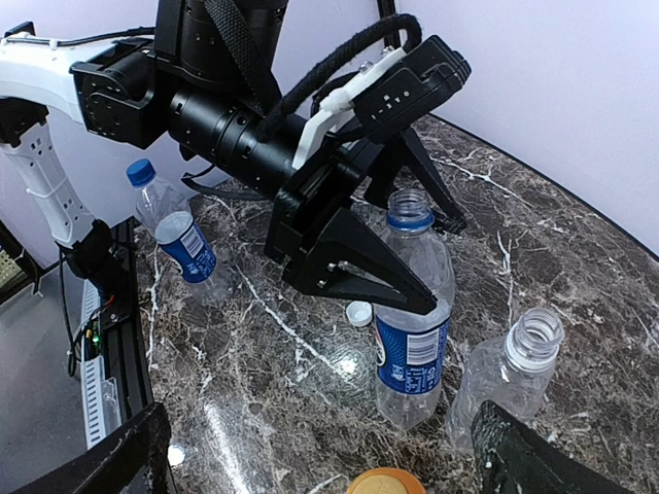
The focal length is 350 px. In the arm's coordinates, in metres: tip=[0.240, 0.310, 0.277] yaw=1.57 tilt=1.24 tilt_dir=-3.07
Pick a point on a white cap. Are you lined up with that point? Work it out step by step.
White cap: at (357, 318)
Where the gripper would land, going straight down: (363, 483)
Gap right in the image ≈ -0.005 m
Gap up in the image ≈ 0.208 m
Image right, in the arm's axes = (cos(yaw), sin(yaw)) = (cos(1.57), sin(1.57)) = (0.001, 1.000)
Image up, in the arm's axes = (-sin(yaw), cos(yaw)) = (-1.000, 0.001)
Move = gap right × image right + gap up × image up = -0.005 × (0.001, 1.000) + 0.208 × (-1.000, 0.001) = (-0.208, -0.005) m
New position = tip + move = (0.240, 0.310) + (-0.208, -0.005) = (0.032, 0.305) m
Length of the move = √((-0.208)² + (-0.005)²) = 0.208 m
Lined up (within 0.02 m)? 0.208 ≥ 0.02, so no
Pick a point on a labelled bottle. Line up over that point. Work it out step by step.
Labelled bottle: at (410, 339)
Where the gripper would land, going straight down: (363, 483)
Gap right in the image ≈ 0.040 m
Gap up in the image ≈ 0.088 m
Image right, in the arm's axes = (cos(yaw), sin(yaw)) = (cos(1.57), sin(1.57)) = (0.001, 1.000)
Image up, in the arm's axes = (-sin(yaw), cos(yaw)) = (-1.000, 0.001)
Move = gap right × image right + gap up × image up = 0.040 × (0.001, 1.000) + 0.088 × (-1.000, 0.001) = (-0.088, 0.040) m
New position = tip + move = (0.240, 0.310) + (-0.088, 0.040) = (0.152, 0.350) m
Length of the move = √((-0.088)² + 0.040²) = 0.097 m
Lined up to begin with (within 0.02 m)? 0.097 ≥ 0.02, so no
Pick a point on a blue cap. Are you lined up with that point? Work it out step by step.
Blue cap: at (140, 172)
Where the gripper would land, going straight down: (363, 483)
Gap right in the image ≈ -0.202 m
Gap up in the image ≈ 0.264 m
Image right, in the arm's axes = (cos(yaw), sin(yaw)) = (cos(1.57), sin(1.57)) = (0.001, 1.000)
Image up, in the arm's axes = (-sin(yaw), cos(yaw)) = (-1.000, 0.001)
Move = gap right × image right + gap up × image up = -0.202 × (0.001, 1.000) + 0.264 × (-1.000, 0.001) = (-0.264, -0.202) m
New position = tip + move = (0.240, 0.310) + (-0.264, -0.202) = (-0.024, 0.108) m
Length of the move = √((-0.264)² + (-0.202)²) = 0.332 m
Lined up (within 0.02 m)? 0.332 ≥ 0.02, so no
